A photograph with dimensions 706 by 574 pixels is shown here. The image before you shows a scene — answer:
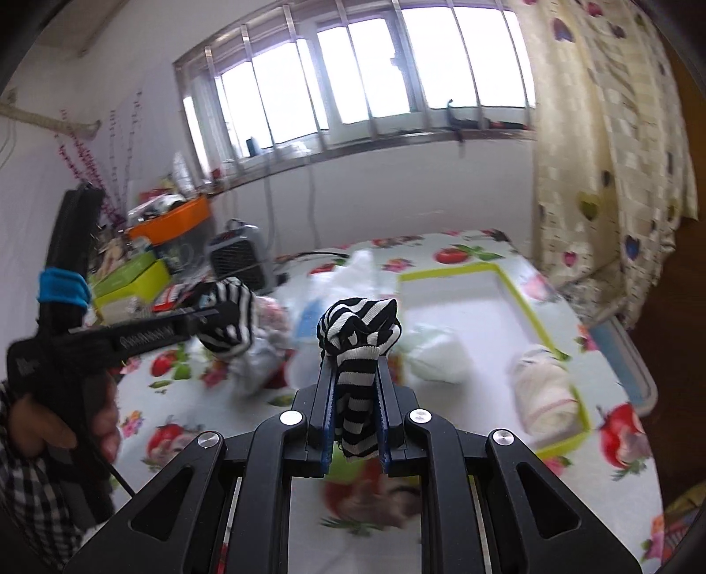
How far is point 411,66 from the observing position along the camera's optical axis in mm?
513

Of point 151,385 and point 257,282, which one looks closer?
point 151,385

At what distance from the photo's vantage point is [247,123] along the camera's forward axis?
669mm

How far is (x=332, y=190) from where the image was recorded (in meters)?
0.682

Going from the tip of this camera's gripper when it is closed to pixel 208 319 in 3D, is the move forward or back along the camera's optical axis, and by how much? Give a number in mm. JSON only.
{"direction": "forward", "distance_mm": 44}

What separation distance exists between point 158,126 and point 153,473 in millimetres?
1004

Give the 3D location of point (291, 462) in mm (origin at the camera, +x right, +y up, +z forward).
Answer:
(-16, -45, 63)

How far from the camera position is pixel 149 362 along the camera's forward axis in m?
0.384

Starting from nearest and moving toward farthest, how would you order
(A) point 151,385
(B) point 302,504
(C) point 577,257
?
(B) point 302,504 → (A) point 151,385 → (C) point 577,257

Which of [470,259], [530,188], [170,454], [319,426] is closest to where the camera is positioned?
[319,426]

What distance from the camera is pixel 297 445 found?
69 millimetres

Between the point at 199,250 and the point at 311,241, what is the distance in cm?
36.8

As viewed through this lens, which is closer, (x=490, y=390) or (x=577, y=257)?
(x=490, y=390)

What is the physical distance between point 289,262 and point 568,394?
1.880 feet

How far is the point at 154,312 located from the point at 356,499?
2.133 ft

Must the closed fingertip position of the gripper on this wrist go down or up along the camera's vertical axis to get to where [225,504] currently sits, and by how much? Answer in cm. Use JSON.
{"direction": "down", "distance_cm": 2.0}

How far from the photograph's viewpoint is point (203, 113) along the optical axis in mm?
659

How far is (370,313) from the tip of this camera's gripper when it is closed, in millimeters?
30

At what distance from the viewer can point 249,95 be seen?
2.016 feet

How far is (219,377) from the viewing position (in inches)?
12.76

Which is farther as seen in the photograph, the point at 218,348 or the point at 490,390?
the point at 490,390

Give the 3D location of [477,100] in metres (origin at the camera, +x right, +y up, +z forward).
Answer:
(0.306, 0.477, 0.478)

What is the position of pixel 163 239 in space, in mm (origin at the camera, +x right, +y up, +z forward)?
(-550, 166, 646)

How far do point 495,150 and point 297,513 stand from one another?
30.02 inches

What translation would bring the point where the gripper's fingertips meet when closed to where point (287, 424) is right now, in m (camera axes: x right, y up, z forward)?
(-0.020, -0.001, -0.056)

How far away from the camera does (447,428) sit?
6.9cm

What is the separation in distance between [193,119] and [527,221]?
1058 millimetres
